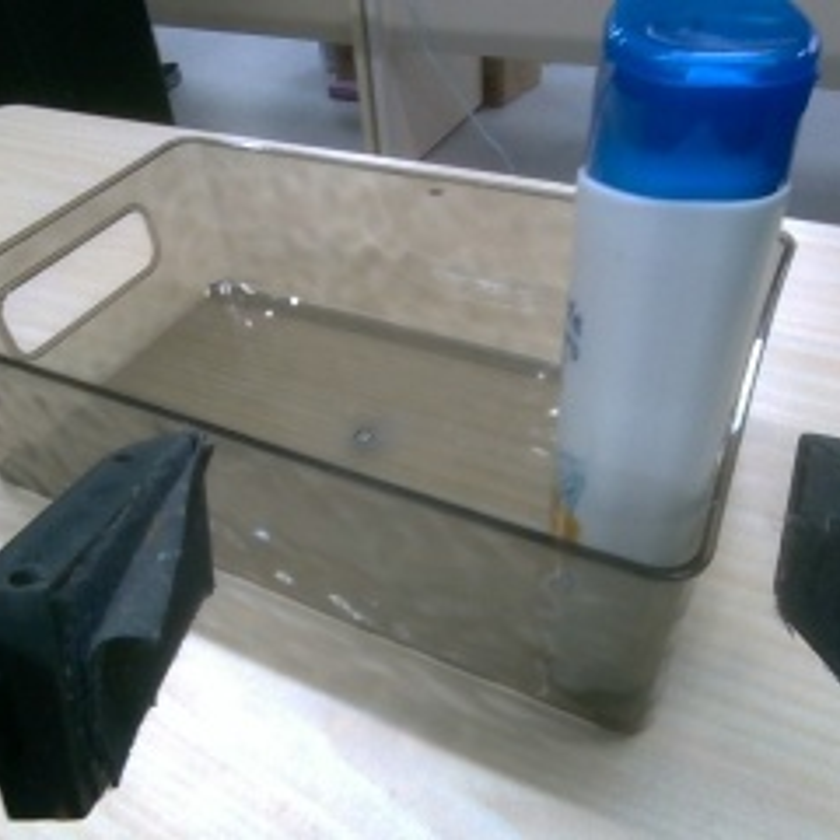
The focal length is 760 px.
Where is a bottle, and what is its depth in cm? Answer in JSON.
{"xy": [708, 68], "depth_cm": 10.7}
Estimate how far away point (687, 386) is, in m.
0.14
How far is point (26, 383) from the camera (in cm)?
22.6
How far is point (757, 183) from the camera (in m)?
0.12
